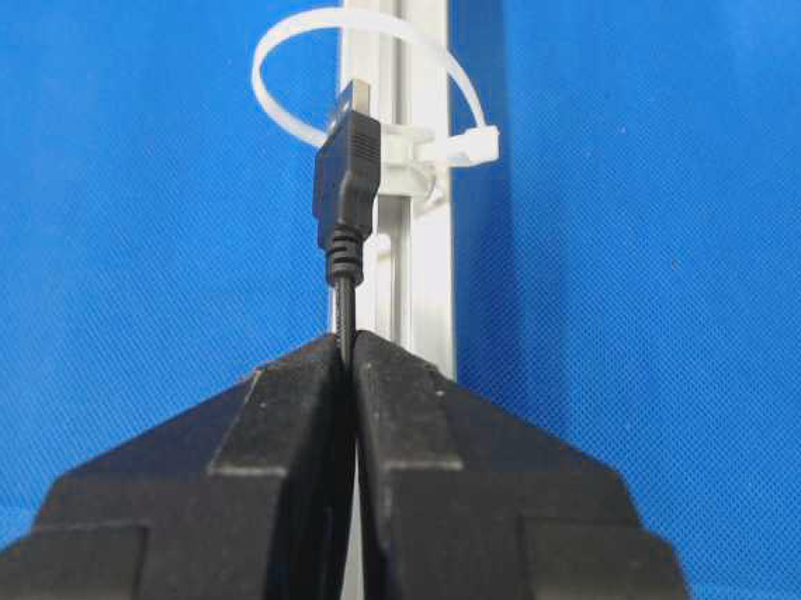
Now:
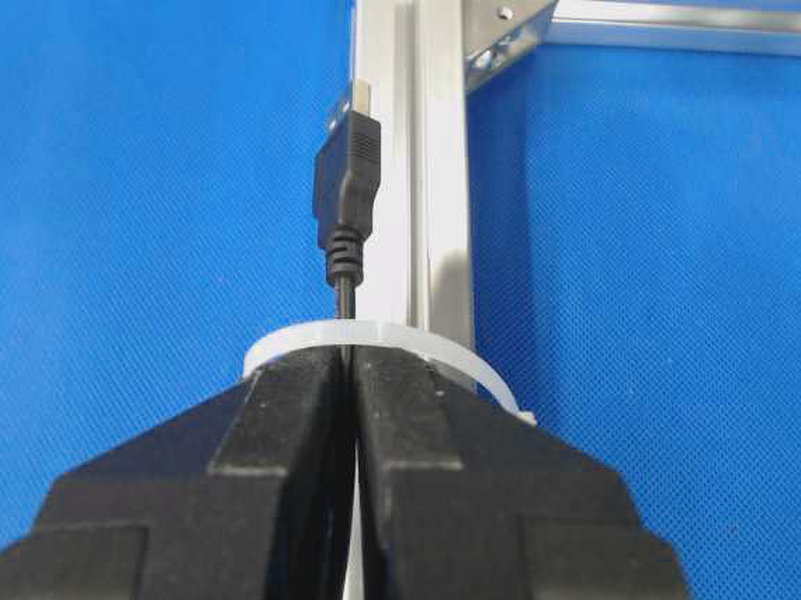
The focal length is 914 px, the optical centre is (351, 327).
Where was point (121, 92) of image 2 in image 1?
out of view
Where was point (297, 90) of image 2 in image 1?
out of view
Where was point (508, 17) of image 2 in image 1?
out of view
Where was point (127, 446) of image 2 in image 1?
on the gripper
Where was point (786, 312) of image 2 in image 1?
[724, 96]
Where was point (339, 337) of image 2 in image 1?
moved
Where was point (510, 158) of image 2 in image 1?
out of view
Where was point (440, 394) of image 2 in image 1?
on the gripper
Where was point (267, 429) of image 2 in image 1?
on the gripper
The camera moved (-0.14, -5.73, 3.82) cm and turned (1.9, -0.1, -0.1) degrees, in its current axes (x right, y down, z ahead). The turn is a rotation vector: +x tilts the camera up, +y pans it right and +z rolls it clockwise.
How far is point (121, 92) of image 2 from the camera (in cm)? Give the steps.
Same point in image 1: out of view, so can't triangulate
Estimated depth: about 26.8 cm
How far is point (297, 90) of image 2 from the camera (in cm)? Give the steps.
Same point in image 1: out of view, so can't triangulate
Estimated depth: about 27.1 cm
